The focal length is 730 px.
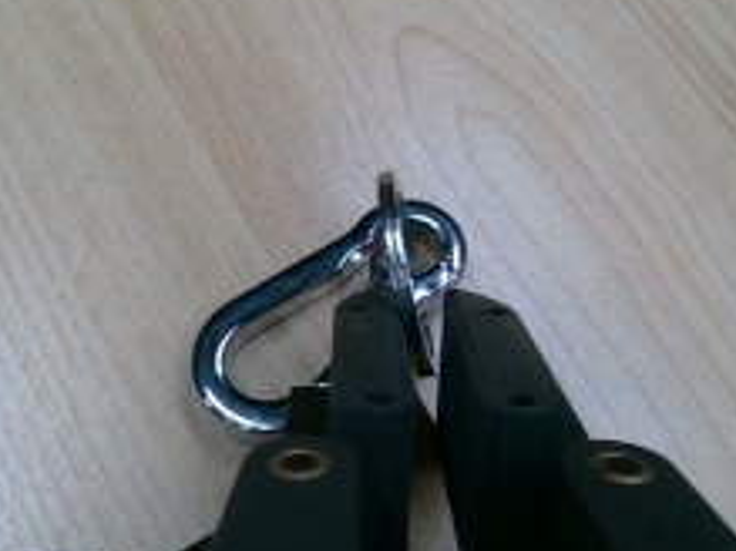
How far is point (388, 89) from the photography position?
0.137 m

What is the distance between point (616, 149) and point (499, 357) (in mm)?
72

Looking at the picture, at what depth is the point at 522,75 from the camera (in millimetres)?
143

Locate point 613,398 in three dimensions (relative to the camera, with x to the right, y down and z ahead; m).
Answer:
(0.039, 0.020, 0.115)

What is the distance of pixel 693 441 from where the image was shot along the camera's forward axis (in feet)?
0.374

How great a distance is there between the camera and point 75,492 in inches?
3.86

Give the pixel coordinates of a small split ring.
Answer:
(421,240)

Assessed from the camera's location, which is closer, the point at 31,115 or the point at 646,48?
the point at 31,115

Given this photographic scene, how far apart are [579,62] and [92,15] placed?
9.2cm

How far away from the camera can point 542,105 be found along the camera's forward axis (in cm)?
14.0

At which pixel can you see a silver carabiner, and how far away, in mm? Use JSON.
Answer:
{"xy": [260, 327], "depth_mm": 112}

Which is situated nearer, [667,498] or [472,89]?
[667,498]

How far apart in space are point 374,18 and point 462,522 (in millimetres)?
101

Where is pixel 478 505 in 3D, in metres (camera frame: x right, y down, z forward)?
(0.011, 0.024, 0.074)

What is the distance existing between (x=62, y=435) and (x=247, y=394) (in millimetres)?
26

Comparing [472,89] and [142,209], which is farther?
[472,89]

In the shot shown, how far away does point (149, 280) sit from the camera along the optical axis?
11.4 cm

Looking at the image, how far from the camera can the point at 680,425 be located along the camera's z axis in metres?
0.115

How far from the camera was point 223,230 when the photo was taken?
11.9 cm
